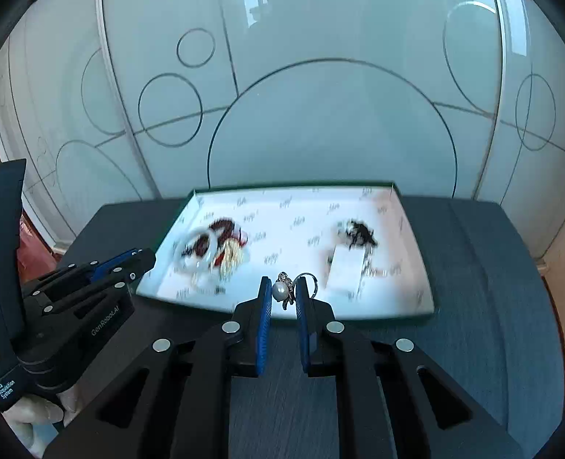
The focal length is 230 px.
1. Does the surface at (209, 257) lie beyond 0.4 meters of the camera?
No
2. Does the surface at (425, 260) lie beyond 0.3 meters of the camera?
No
3. Does the surface at (180, 153) lie beyond 0.16 meters of the camera?
Yes
4. Does the surface at (120, 279) lie beyond 0.08 meters of the camera?
Yes
5. Does the surface at (400, 113) lie beyond 0.6 meters of the camera?
No
6. Does the surface at (126, 358) lie beyond 0.4 meters of the camera?
No
